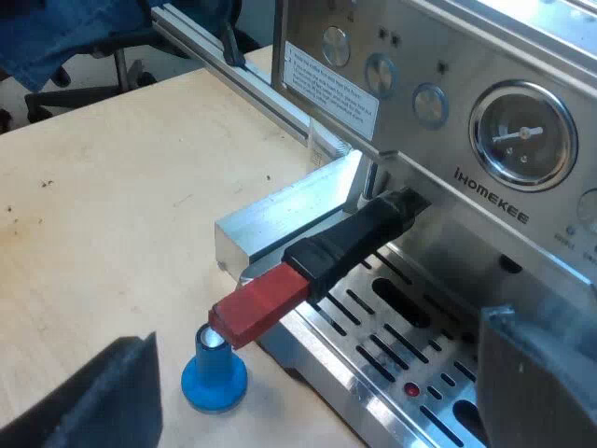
How far do you reckon the espresso machine at pixel (448, 159) is from the white sticker at pixel (331, 89)? Measure in centimetres.

8 centimeters

The espresso machine at pixel (448, 159) or the handle at pixel (354, 238): which one is farther away from the camera?

the handle

From the camera, how far is the wooden table at pixel (112, 215)? Measure in centimetres.

57 centimeters

how much further is the slotted drip tray at pixel (392, 369) than the white sticker at pixel (331, 89) from the cam
Measure in centimetres.

11 centimeters

Please identify which of the spot at pixel (558, 160) and the blue tamper at pixel (215, 371) is nearest the camera.

the spot at pixel (558, 160)

Along the viewing direction, how far away is the spot at pixel (524, 121)? Measure in centimetres.

23 centimeters

Estimate the camera's range to the round pressure gauge at pixel (520, 133). Measure in centimetres.

23 centimeters

Estimate the distance from the camera to the spot at pixel (326, 171). Measure in centimetres.

57 centimeters

